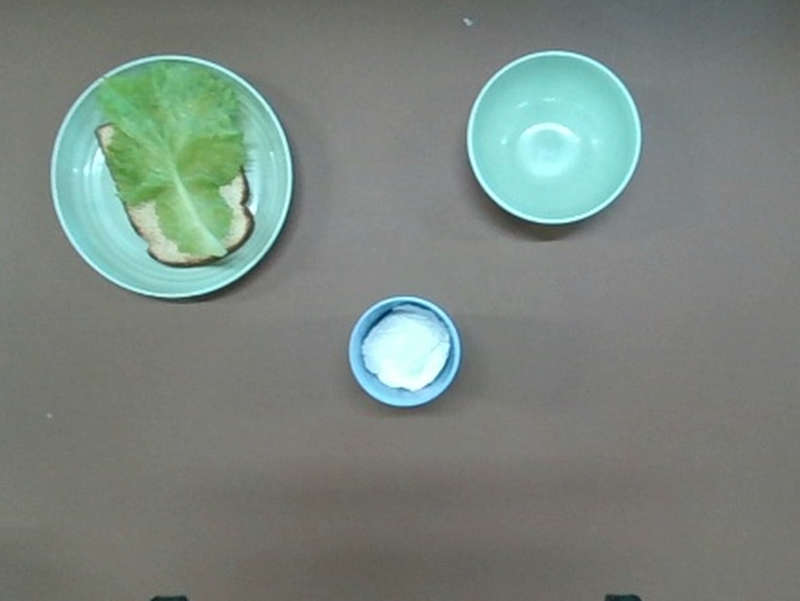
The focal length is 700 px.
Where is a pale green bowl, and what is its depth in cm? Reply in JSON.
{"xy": [552, 131], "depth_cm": 58.8}
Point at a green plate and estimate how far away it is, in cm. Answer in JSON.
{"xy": [89, 210], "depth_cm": 58.7}
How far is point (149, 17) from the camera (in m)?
0.598
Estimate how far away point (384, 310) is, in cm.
53.8
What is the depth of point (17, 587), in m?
0.614
